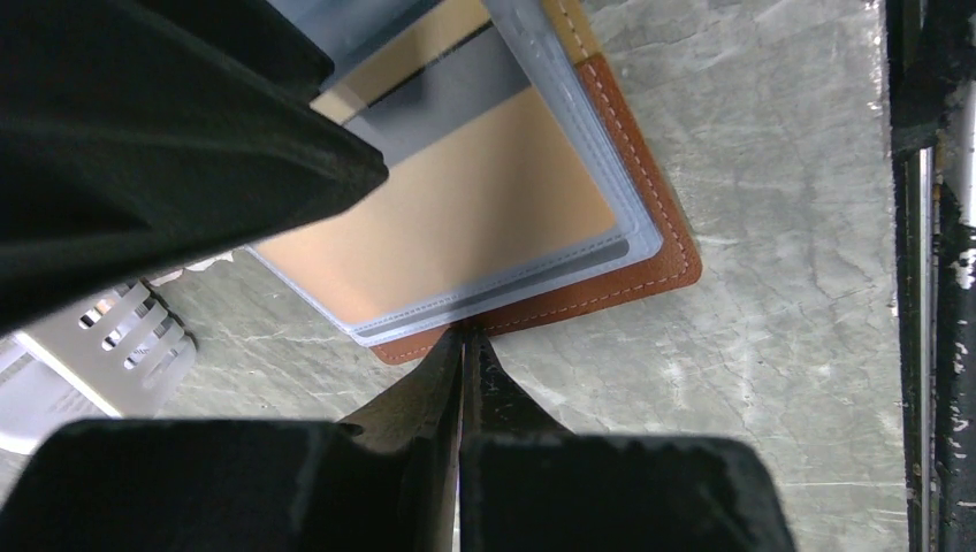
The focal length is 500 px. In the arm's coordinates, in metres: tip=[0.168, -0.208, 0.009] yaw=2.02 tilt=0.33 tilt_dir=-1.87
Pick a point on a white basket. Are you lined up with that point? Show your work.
White basket: at (103, 357)
Where the gripper would land: (469, 329)
Error right in the image ≈ -0.109 m
Error up in the image ≈ -0.008 m
Image right, in the arm's axes = (cos(yaw), sin(yaw)) = (cos(2.02), sin(2.02)) = (-0.434, 0.901)
Image up, in the arm's axes = (-sin(yaw), cos(yaw)) = (-0.901, -0.434)
Move = error right * image right + error up * image up = -0.109 * (-0.434, 0.901) + (-0.008) * (-0.901, -0.434) = (0.055, -0.095) m
New position = tip + move = (0.168, -0.208) + (0.055, -0.095) = (0.223, -0.303) m
Length of the move = sqrt(0.055^2 + (-0.095)^2) = 0.110 m
Lined up (within 0.02 m)? 0.110 >= 0.02, so no
